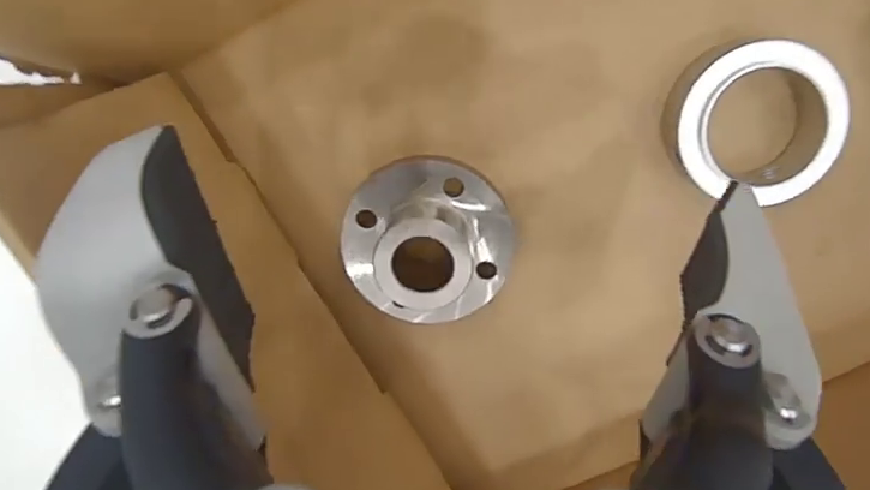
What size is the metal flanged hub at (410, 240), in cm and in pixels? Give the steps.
Actual span ≈ 5.4 cm
Edge pixels: (341, 240), (514, 240)
Apparent span = 514 - 341 = 173 px
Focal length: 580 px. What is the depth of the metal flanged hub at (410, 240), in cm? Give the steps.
Depth = focal length × actual span / apparent span = 580 × 5.4 / 173 = 18.1 cm
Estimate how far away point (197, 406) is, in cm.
7.2
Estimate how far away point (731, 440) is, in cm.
7.2
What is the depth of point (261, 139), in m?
0.187
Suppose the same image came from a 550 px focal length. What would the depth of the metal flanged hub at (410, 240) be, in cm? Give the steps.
Depth = focal length × actual span / apparent span = 550 × 5.4 / 173 = 17.2 cm
